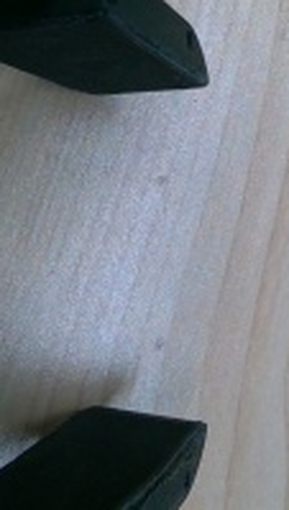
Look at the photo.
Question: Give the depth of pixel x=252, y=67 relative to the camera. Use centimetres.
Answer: 12.0

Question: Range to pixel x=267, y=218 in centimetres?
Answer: 12.6

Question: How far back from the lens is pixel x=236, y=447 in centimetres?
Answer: 12.7

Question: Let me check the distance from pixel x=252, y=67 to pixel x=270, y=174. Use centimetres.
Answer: 2.5

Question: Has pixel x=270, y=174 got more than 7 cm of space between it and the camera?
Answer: Yes.

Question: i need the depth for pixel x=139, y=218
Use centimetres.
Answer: 11.3

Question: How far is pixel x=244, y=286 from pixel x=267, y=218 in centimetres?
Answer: 1.7

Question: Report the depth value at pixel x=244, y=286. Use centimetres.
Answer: 12.5

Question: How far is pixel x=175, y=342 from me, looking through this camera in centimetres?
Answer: 11.9

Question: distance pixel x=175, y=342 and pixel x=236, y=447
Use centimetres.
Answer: 3.0

